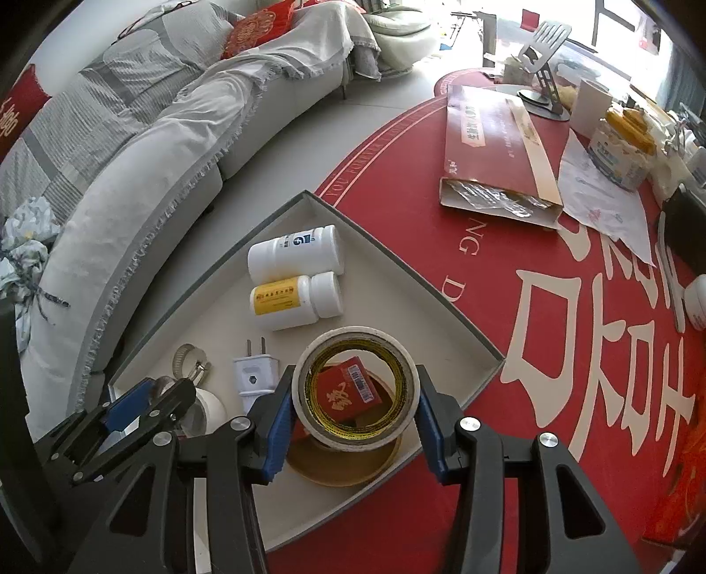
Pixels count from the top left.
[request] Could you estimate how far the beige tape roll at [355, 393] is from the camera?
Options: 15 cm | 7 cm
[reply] 15 cm
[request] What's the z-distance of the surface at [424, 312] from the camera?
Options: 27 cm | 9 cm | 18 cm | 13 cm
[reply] 18 cm
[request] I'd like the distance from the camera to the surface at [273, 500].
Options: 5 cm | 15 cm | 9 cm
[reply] 15 cm
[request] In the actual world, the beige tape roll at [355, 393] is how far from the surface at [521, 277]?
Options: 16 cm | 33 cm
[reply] 16 cm
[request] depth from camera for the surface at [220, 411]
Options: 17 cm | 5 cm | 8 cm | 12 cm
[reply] 17 cm
